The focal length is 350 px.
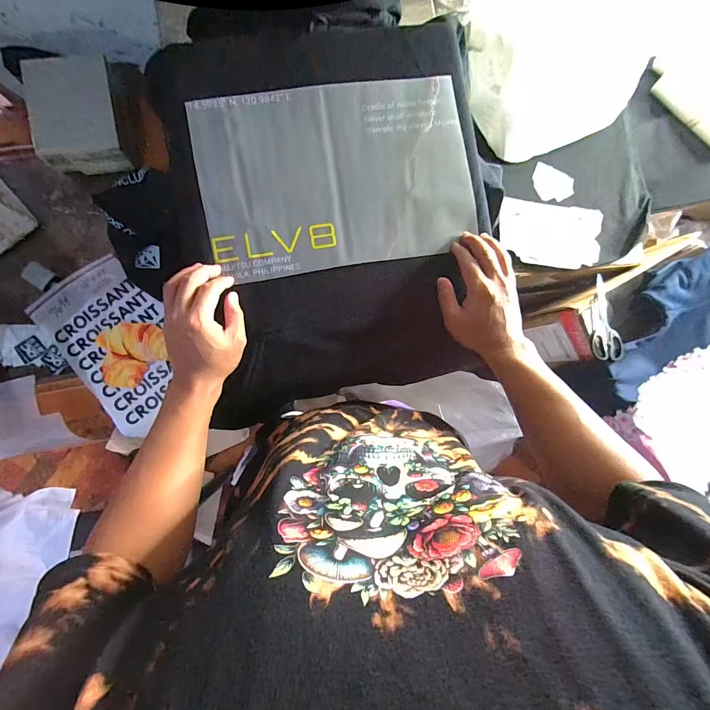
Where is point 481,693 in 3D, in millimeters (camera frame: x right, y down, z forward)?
(49, 130, 134)

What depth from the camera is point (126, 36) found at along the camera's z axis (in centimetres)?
67.8

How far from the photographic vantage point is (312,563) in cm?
19.1

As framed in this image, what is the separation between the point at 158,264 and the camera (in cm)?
71.3

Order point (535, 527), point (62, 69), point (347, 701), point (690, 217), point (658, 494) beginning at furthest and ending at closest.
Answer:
point (690, 217)
point (62, 69)
point (658, 494)
point (535, 527)
point (347, 701)

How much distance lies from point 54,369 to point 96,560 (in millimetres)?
552

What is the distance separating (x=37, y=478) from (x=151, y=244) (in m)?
1.048

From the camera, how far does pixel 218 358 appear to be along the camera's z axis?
0.397 m

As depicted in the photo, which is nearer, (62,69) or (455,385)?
(62,69)

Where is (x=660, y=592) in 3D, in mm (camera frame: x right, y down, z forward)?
(146, 114, 168)

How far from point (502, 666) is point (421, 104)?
56.0cm

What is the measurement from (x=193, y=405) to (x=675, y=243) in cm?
99.4

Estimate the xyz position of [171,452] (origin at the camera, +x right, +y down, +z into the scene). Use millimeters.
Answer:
(-194, 103, 369)

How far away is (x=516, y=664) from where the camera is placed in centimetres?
14.1

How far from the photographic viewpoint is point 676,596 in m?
0.164

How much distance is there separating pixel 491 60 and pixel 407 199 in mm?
461

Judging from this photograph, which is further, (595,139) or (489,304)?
(595,139)

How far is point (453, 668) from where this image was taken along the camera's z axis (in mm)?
142

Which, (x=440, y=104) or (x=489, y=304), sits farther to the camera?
(x=440, y=104)

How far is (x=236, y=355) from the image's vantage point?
41.4 cm

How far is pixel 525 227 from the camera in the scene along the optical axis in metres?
0.749

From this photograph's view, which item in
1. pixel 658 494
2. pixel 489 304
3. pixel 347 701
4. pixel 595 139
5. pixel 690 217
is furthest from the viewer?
pixel 690 217

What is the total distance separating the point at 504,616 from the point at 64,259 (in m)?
1.007
